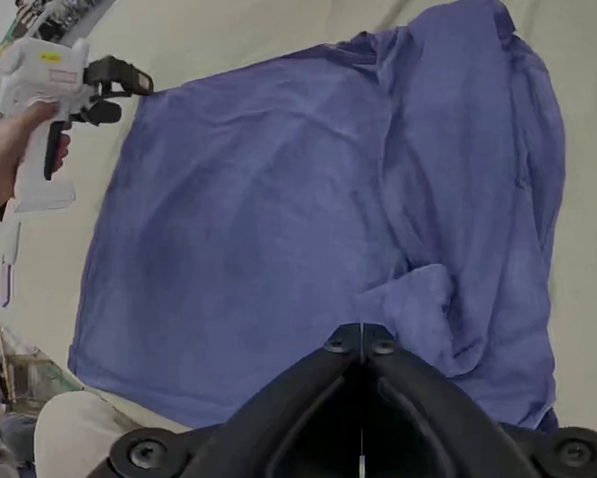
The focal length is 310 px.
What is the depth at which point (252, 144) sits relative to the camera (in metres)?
0.303

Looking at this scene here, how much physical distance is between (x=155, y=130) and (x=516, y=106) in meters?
0.442

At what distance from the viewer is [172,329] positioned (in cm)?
29.0

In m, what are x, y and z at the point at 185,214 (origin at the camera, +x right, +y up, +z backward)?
(-0.121, 0.023, -0.318)

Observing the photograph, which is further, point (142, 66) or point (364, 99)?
point (142, 66)

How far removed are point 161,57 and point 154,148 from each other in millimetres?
240

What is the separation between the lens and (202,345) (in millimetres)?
270

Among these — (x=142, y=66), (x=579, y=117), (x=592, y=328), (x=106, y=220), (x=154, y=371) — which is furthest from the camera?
(x=142, y=66)

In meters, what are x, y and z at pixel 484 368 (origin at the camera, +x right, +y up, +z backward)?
(0.115, -0.090, -0.167)

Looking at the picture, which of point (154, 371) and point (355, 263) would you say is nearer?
point (355, 263)

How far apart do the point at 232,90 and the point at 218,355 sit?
29.6 cm

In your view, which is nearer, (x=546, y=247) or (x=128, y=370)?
(x=546, y=247)

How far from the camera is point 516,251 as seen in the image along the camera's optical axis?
17.5 cm

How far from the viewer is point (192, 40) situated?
17.71 inches

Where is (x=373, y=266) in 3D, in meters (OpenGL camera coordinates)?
(0.053, -0.021, -0.219)

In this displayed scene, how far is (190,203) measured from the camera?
319mm

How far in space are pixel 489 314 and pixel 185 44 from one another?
0.584 meters

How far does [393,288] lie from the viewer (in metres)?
0.205

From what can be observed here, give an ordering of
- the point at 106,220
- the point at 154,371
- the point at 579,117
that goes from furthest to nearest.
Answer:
1. the point at 106,220
2. the point at 154,371
3. the point at 579,117

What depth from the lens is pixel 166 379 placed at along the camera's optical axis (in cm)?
28.1

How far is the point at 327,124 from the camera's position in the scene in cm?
26.9

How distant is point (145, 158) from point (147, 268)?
0.521 feet

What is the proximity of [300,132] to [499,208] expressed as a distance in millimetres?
189
